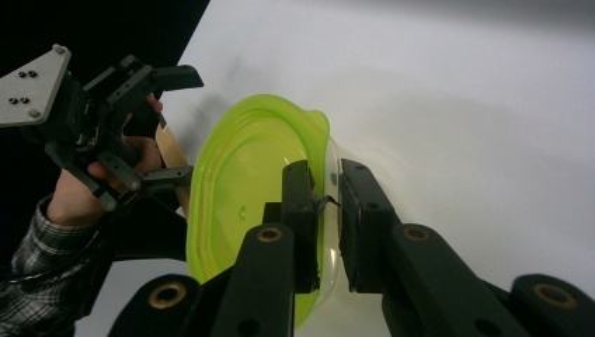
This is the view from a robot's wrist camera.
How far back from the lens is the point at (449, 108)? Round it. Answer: 15 centimetres
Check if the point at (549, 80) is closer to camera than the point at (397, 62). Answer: yes
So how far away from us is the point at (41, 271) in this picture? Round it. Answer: 33 centimetres
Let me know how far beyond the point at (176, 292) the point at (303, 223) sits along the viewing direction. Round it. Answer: 2 centimetres
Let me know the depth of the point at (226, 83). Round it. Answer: 32 centimetres
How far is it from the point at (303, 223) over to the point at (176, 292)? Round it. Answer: 4 centimetres
